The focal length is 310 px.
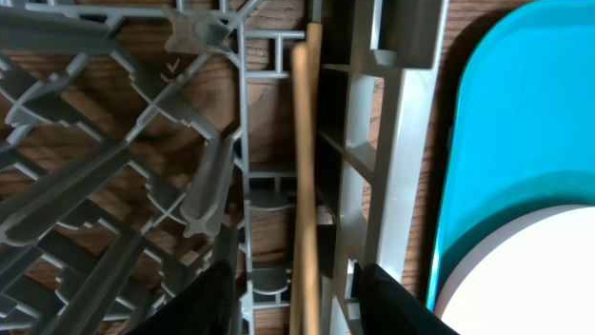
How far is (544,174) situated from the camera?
214mm

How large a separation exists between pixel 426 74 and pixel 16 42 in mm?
111

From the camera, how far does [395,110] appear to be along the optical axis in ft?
0.267

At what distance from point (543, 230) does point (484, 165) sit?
0.063m

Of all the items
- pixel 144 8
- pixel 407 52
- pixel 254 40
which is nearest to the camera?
pixel 407 52

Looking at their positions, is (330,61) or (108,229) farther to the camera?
(108,229)

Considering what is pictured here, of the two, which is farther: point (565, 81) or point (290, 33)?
point (565, 81)

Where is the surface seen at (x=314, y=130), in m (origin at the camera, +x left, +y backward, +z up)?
(-0.008, -0.147, 0.017)

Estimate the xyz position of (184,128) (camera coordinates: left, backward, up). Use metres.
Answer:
(0.063, -0.171, 0.022)

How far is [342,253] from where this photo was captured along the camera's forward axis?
4.98 inches

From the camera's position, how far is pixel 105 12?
0.436ft

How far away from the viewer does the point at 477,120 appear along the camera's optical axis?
0.193m

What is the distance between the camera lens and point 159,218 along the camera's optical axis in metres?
0.152

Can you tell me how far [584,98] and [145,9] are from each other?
0.264 meters

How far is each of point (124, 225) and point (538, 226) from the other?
0.855 feet

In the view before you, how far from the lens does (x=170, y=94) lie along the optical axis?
0.142 metres

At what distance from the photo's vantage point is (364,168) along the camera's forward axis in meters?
0.102

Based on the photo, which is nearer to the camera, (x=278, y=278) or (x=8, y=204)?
(x=8, y=204)

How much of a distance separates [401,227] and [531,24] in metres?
0.168

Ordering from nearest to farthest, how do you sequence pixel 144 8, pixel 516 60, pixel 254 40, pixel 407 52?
pixel 407 52, pixel 144 8, pixel 254 40, pixel 516 60

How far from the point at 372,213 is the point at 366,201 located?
0.106 metres

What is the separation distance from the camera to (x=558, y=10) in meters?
0.170

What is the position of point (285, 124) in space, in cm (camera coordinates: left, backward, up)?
(0.7, -17.5, 2.5)
